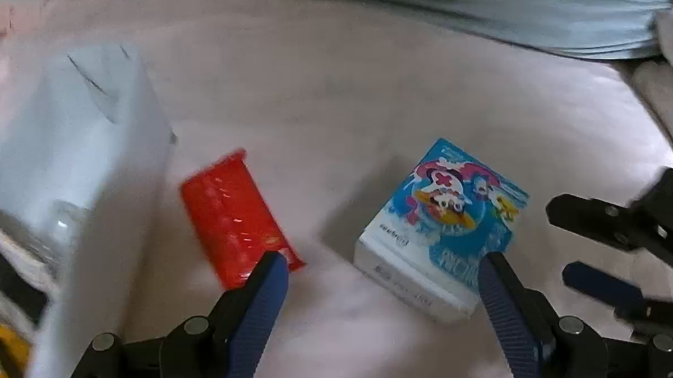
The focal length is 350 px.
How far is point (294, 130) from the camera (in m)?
0.298
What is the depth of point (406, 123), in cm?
33.5
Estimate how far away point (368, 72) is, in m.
0.368
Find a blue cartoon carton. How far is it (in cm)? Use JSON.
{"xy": [452, 212], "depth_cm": 21.6}
